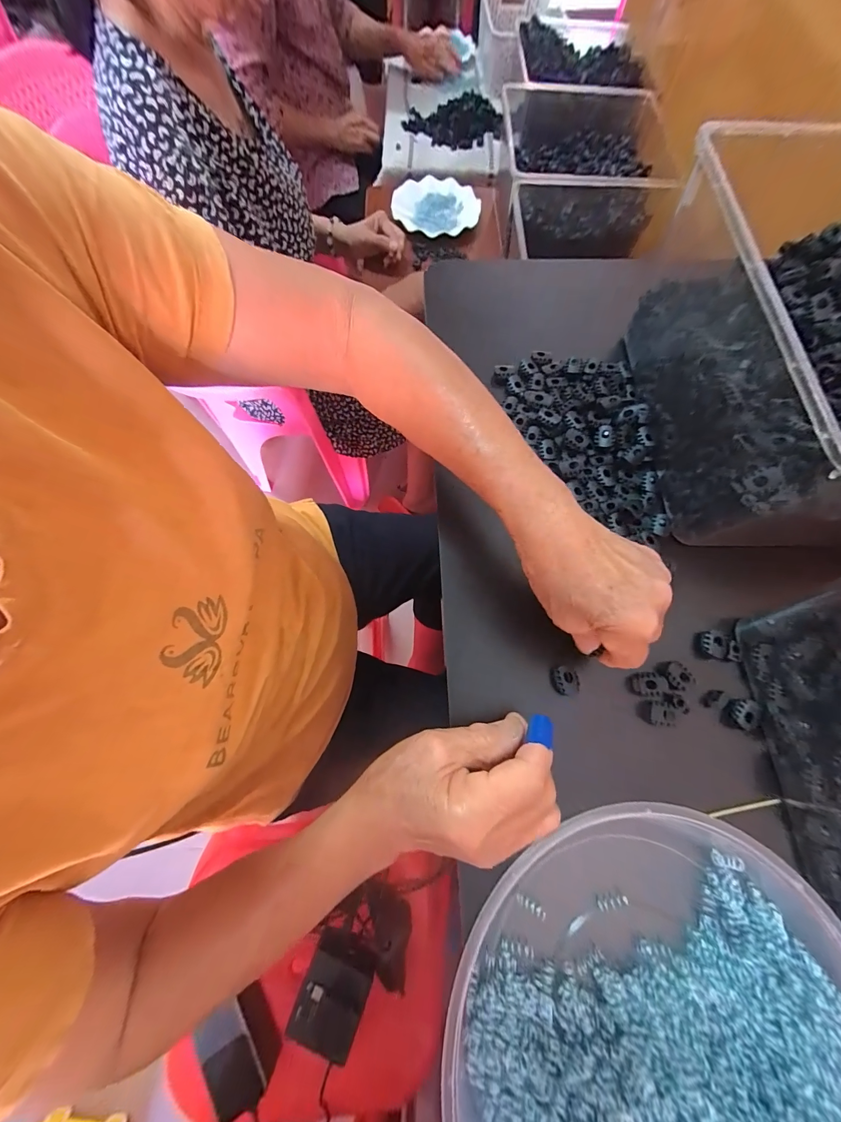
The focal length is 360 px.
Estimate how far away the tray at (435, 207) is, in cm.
76.7
